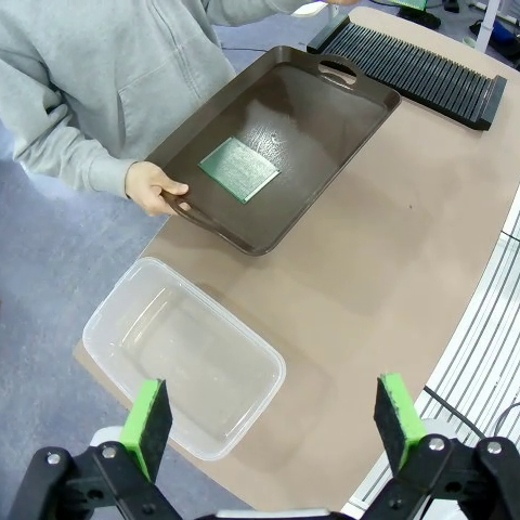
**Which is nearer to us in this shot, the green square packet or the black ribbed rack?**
The green square packet, by the look of it.

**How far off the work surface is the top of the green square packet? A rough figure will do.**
Its top is 13 cm up.

